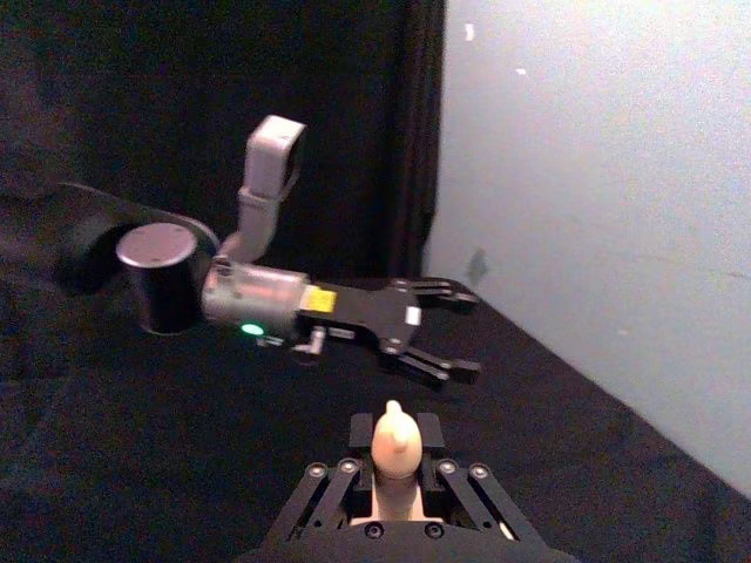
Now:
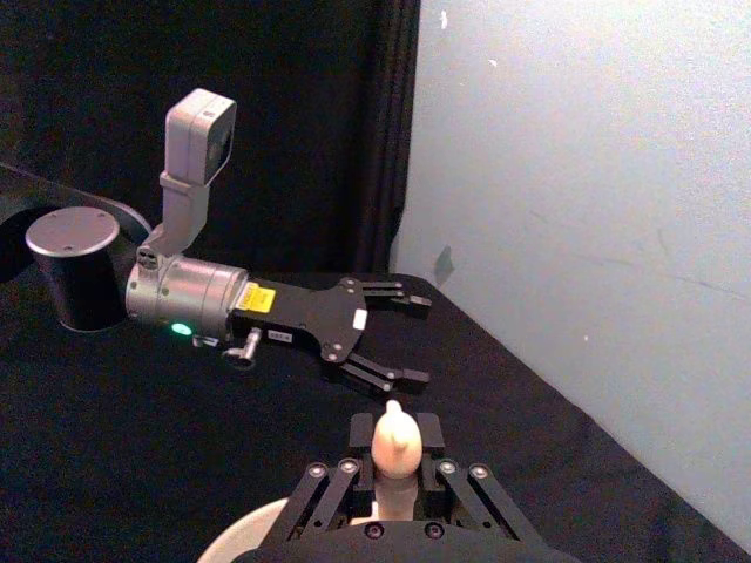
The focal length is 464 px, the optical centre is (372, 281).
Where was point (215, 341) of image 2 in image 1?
[279, 341]
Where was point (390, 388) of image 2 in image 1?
[446, 377]
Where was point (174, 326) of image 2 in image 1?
[245, 327]
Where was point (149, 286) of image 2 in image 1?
[224, 291]
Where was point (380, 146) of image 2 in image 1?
[410, 153]
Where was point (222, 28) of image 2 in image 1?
[259, 49]
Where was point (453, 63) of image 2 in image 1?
[480, 72]
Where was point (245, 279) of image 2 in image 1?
[307, 283]
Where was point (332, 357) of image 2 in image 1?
[390, 350]
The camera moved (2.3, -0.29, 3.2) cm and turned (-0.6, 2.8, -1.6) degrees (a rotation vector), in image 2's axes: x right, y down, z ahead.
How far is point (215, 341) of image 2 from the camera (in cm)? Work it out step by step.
Match in image 1: (279, 341)
Lens distortion: small
Corrected for the turn = (279, 341) rotated by (0.6, -2.8, 1.6) degrees = (254, 334)
Shift in x = 254 - 215 = 39 px
Pixels from centre = 254 - 372 = -118 px
Depth = (focal length · move right - pixels from centre · move ahead) / shift = (464 · 2.3 - (-118) · 3.2) / 39 = (1067.2 - (-377.6)) / 39 = 1444.8 / 39 = 37.0 cm
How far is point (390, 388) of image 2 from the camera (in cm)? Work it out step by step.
Match in image 1: (446, 377)
Lens distortion: small
Corrected for the turn = (446, 377) rotated by (0.6, -2.8, 1.6) degrees = (420, 373)
Shift in x = 420 - 390 = 30 px
Pixels from centre = 420 - 372 = 48 px
Depth = (focal length · move right - pixels from centre · move ahead) / shift = (464 · 2.3 - 48 · 3.2) / 30 = (1067.2 - 153.6) / 30 = 913.6 / 30 = 30.5 cm
